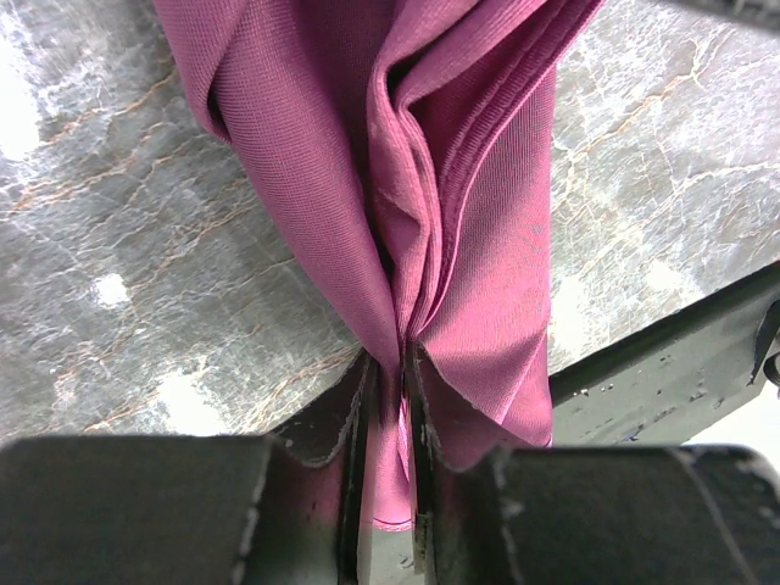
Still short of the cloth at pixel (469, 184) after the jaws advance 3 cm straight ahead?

No.

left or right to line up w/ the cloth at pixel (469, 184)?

Right.

